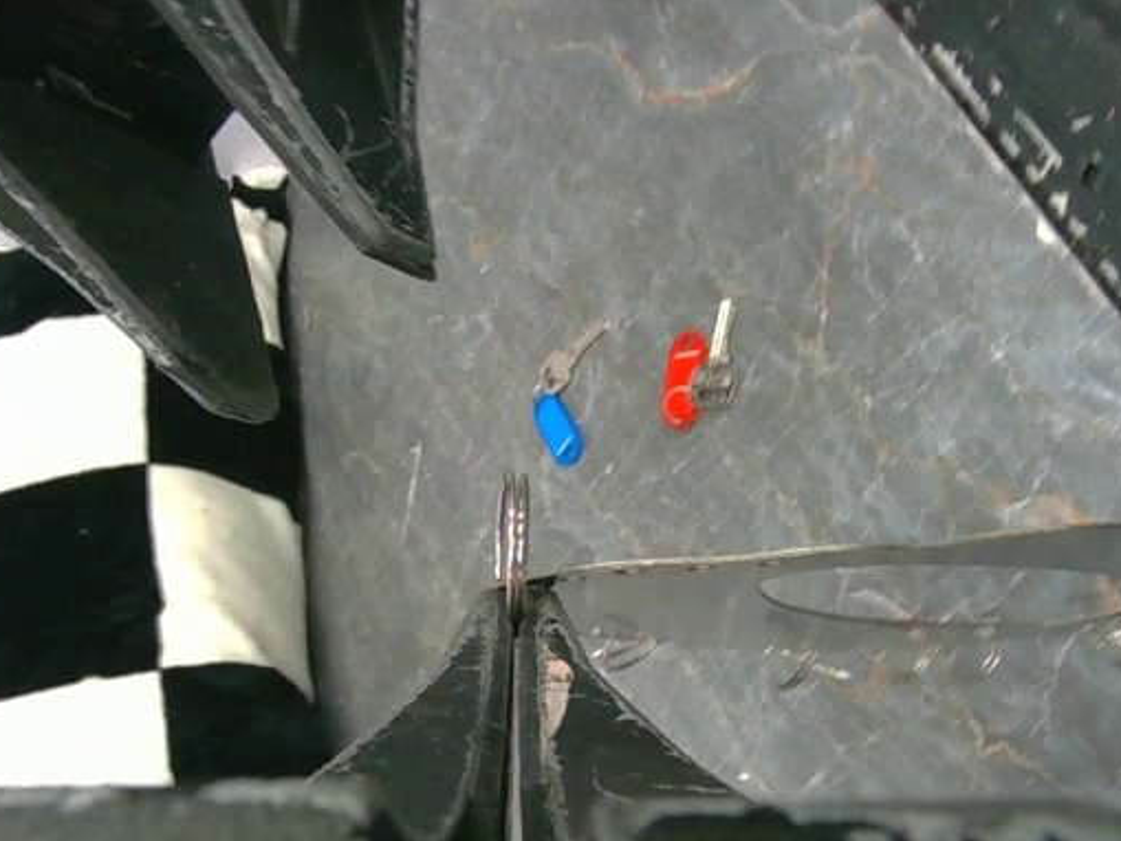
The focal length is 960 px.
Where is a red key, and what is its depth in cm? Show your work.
Location: (681, 412)
Endpoints: (677, 427), (690, 331)
Apparent span = sqrt((690 - 677)**2 + (427 - 331)**2) = 97 px
True span ~ 4.8 cm
Distance = focal length * true span / apparent span = 960 * 4.8 / 97 = 47.5 cm
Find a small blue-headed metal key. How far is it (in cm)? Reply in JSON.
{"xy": [558, 426], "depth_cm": 52.3}
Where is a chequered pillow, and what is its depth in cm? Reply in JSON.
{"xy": [78, 635], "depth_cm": 58.7}
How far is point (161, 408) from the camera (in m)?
0.686
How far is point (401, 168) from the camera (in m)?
0.155
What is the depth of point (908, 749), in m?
0.349
